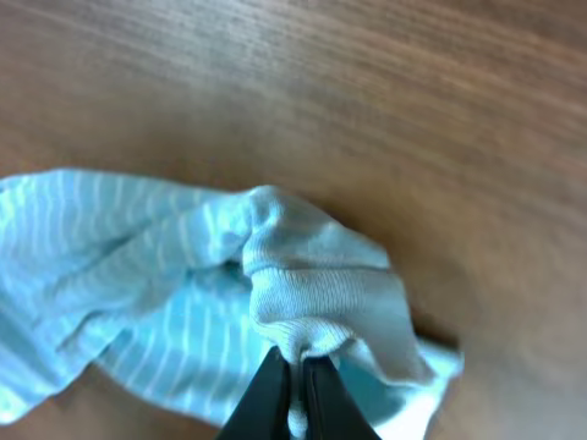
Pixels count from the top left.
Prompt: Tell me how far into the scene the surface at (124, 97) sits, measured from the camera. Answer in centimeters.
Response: Approx. 16.4 cm

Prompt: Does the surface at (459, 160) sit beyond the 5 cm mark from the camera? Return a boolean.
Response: True

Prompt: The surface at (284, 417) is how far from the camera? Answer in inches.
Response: Approx. 2.6 in

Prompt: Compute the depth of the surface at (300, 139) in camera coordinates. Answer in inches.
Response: Approx. 5.6 in

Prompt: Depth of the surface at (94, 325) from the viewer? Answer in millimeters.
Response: Approx. 187 mm

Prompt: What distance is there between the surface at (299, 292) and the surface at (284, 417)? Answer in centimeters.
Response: Approx. 4.8 cm

